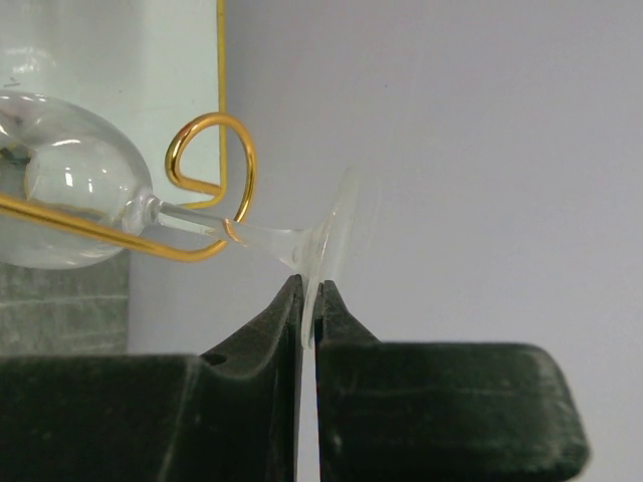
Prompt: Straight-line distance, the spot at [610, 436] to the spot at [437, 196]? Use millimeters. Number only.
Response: 244

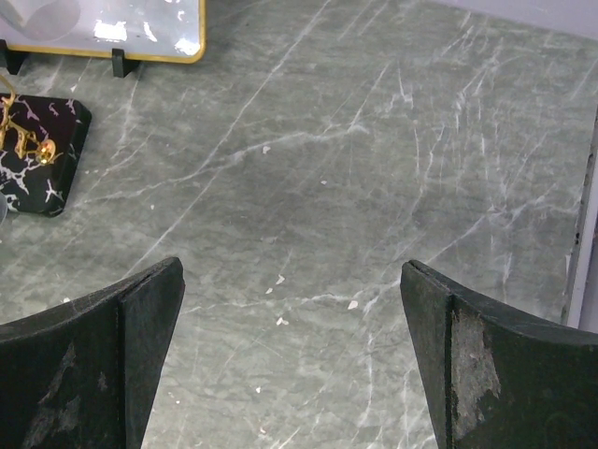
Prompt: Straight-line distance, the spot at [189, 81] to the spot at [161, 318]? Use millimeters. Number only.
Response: 389

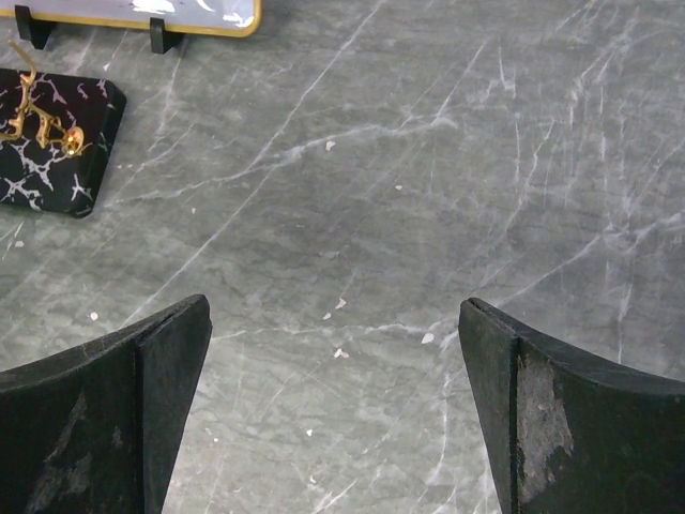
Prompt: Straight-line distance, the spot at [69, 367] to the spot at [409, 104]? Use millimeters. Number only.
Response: 367

